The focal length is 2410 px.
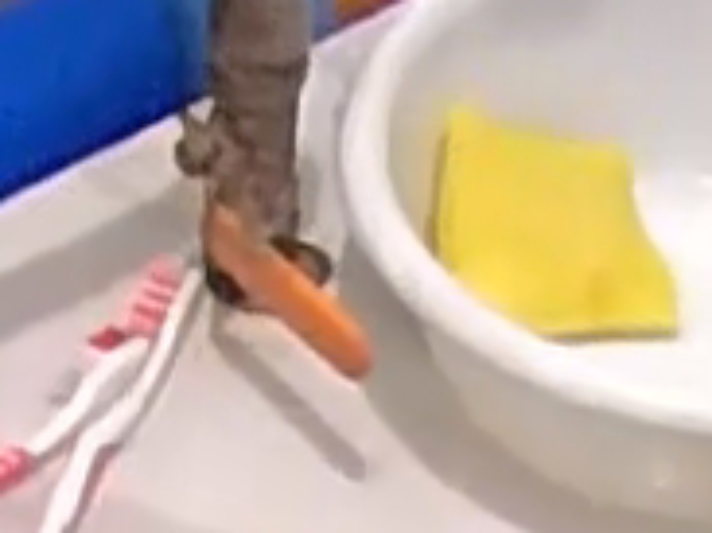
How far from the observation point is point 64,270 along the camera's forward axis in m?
0.761

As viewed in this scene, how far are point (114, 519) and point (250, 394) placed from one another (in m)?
0.062

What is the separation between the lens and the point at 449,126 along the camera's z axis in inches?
29.40

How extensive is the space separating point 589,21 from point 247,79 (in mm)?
147

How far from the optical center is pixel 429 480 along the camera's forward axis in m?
0.694

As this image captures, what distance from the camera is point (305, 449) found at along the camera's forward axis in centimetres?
71.3

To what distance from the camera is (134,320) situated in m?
0.728

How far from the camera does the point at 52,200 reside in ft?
2.584

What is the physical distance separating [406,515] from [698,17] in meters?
0.199

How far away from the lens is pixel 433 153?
75.6cm

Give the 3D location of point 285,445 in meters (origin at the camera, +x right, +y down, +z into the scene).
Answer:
(-0.021, 0.053, 0.715)

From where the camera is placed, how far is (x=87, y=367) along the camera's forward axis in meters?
0.726

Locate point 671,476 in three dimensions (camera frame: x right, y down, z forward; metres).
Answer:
(0.091, 0.061, 0.696)

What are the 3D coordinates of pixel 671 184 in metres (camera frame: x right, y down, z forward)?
(0.104, -0.027, 0.798)

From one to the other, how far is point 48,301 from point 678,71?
21.7cm

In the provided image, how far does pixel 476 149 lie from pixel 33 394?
155 millimetres

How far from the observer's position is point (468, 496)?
27.20 inches

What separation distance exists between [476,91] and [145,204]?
11.3 cm
